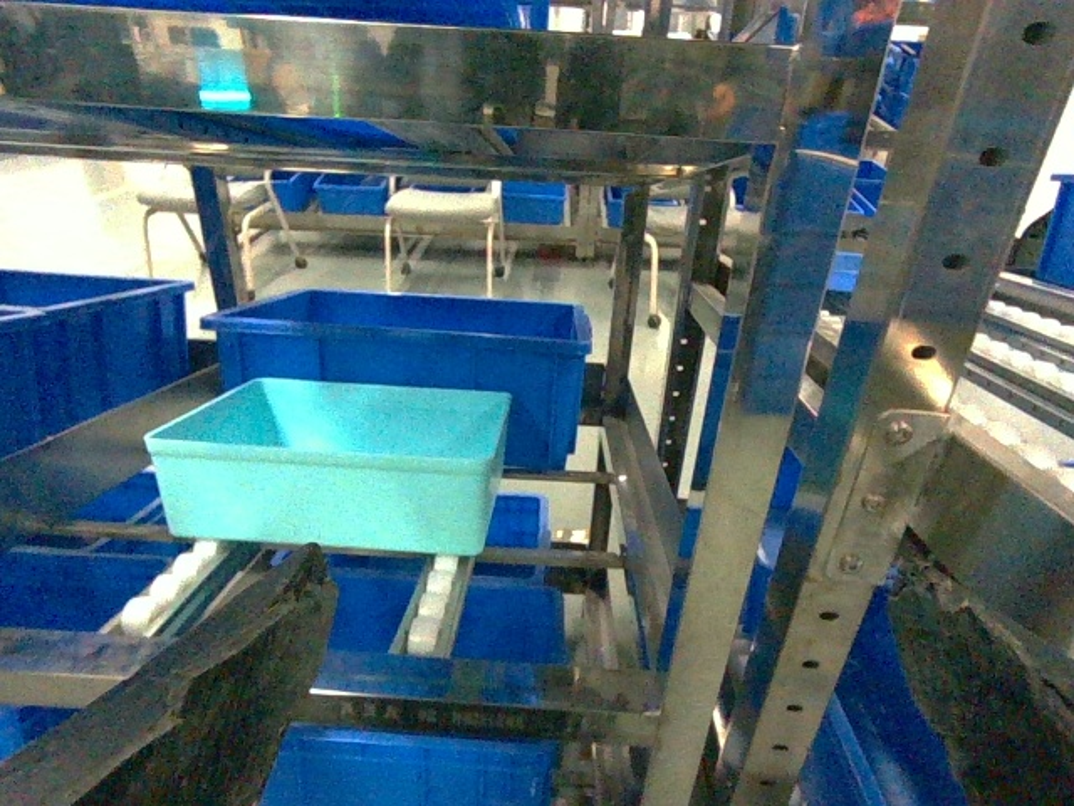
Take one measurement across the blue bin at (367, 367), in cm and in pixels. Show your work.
True span ≈ 45.8 cm
Endpoints: (220, 353), (581, 389)
Apparent span = √((581 - 220)² + (389 - 353)²) = 363 px
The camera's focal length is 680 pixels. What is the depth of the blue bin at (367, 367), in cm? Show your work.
Distance from the camera = focal length × true span / apparent span = 680 × 45.8 / 363 = 85.8 cm
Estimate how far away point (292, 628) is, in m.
0.088
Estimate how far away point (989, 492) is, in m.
0.347
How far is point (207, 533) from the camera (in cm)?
64.8
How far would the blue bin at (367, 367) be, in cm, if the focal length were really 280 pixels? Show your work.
Distance from the camera = focal length × true span / apparent span = 280 × 45.8 / 363 = 35.3 cm
